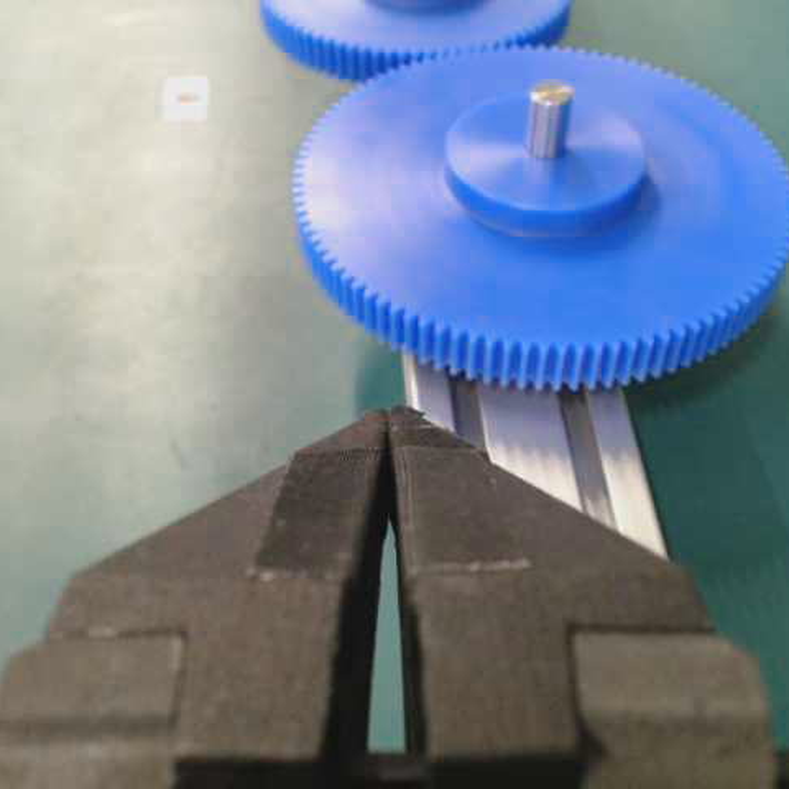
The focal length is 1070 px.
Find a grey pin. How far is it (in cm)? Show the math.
Position in the image: (549, 117)
Edges: (548, 158), (551, 83)
Span in pixels = √((551 - 548)² + (158 - 83)²) = 75 px
Real span ≈ 2.1 cm
Depth = focal length × real span / span in pixels = 1070 × 2.1 / 75 = 30.0 cm
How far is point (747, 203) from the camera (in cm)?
31.9
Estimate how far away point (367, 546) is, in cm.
12.6
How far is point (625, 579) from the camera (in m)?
0.086
